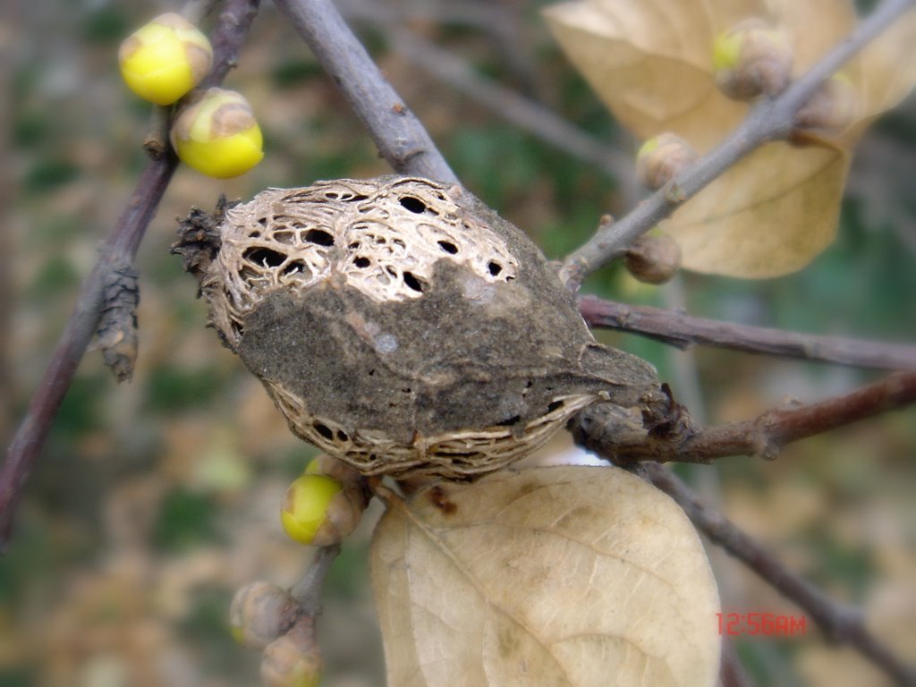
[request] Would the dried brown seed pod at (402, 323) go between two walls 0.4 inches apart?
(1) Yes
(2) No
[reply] 2
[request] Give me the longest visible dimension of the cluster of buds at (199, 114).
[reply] 0.6 inches
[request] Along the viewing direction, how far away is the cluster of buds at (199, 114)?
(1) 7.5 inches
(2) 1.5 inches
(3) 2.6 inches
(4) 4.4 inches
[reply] 4
